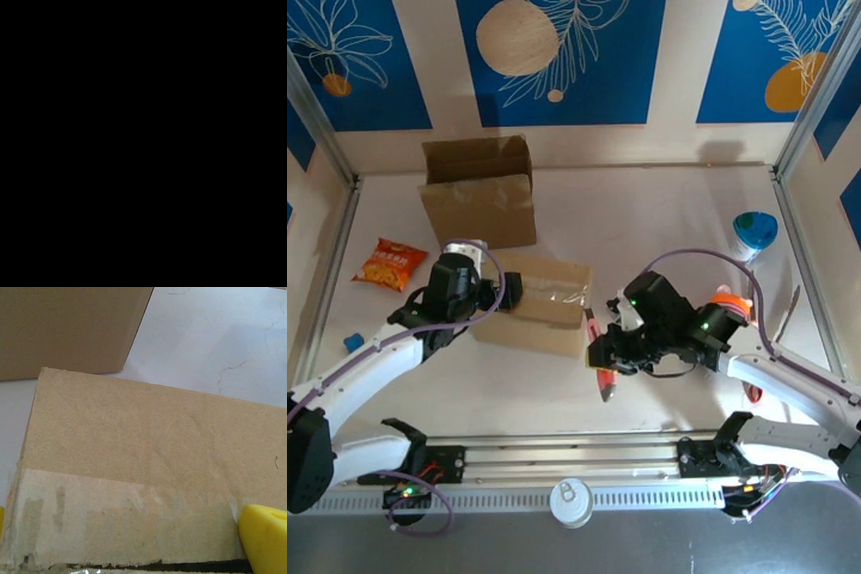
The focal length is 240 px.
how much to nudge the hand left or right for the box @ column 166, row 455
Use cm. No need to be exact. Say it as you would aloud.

right by two centimetres

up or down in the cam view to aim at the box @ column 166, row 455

up

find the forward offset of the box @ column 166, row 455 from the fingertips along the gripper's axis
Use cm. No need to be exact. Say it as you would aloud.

two centimetres

